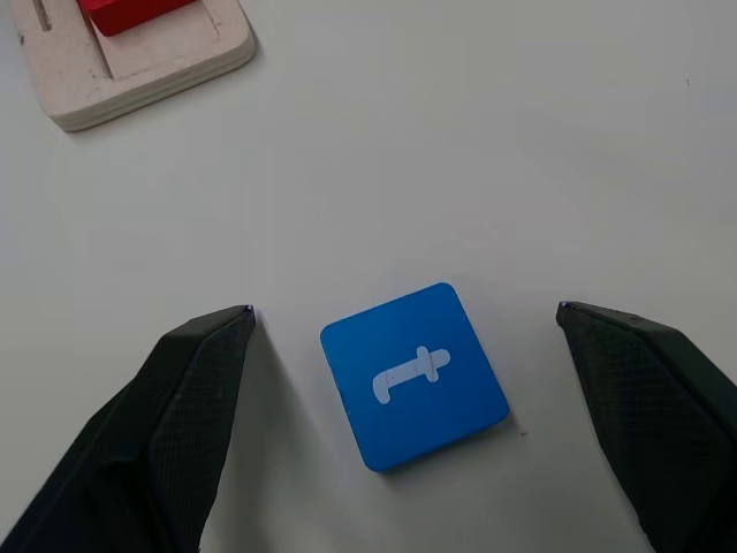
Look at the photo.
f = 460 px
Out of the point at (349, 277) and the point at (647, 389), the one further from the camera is the point at (349, 277).
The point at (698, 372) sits 65 millimetres from the camera.
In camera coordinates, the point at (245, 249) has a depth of 109 millimetres.
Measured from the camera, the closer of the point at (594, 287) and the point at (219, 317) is the point at (219, 317).
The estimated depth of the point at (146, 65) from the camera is 125 millimetres.
